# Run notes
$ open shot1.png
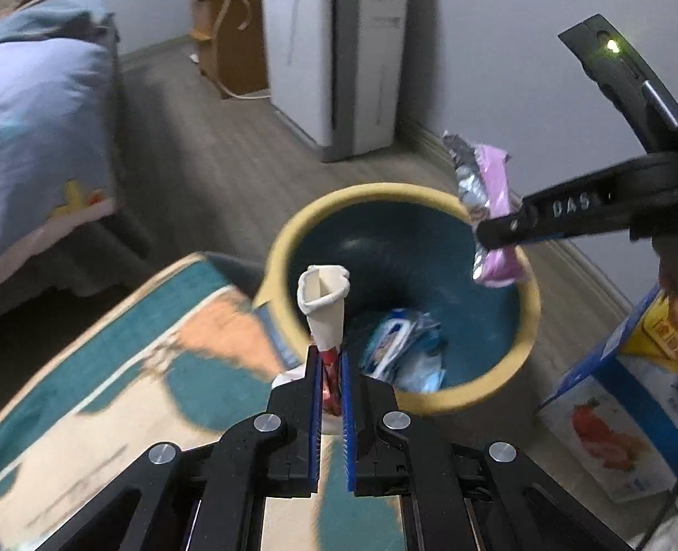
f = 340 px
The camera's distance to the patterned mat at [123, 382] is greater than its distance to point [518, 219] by nine centimetres.
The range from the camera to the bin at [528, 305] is twenty-eight centimetres.
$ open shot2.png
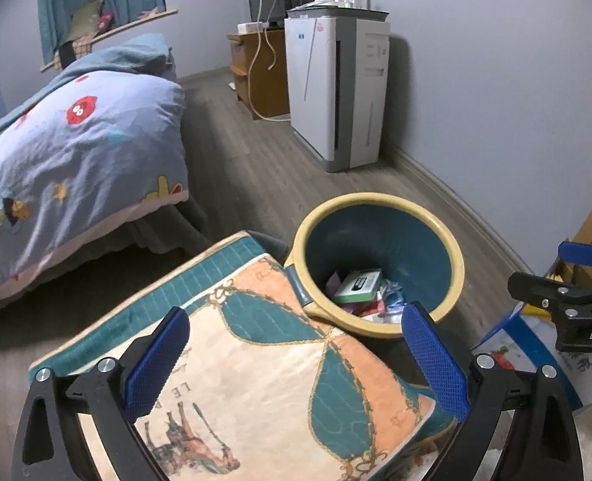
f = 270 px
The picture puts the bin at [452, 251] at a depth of thirty-six centimetres.
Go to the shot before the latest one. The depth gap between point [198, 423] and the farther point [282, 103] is seventy centimetres.
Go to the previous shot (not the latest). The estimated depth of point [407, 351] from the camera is forty-five centimetres.
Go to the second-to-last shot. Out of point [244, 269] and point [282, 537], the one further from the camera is point [244, 269].
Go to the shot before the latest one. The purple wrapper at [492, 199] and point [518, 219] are four centimetres apart.
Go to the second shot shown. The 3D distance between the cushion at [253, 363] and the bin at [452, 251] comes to thirty-three centimetres.
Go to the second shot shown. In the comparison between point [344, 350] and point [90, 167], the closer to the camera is point [344, 350].
